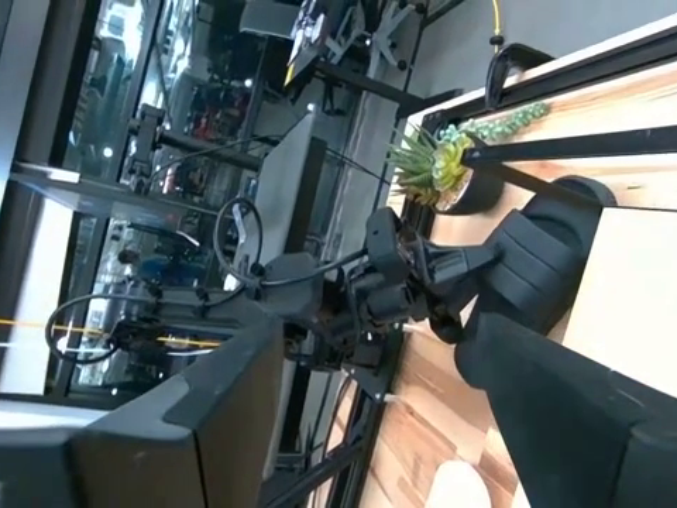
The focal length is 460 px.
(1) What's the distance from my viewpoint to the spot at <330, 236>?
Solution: Its depth is about 3641 mm.
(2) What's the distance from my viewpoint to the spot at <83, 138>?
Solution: Its depth is about 3445 mm.
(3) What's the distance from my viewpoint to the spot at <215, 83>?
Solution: Its depth is about 3757 mm.
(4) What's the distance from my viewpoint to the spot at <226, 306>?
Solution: Its depth is about 543 mm.
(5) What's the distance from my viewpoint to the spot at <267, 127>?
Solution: Its depth is about 4219 mm.
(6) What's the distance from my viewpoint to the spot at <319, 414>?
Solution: Its depth is about 919 mm.
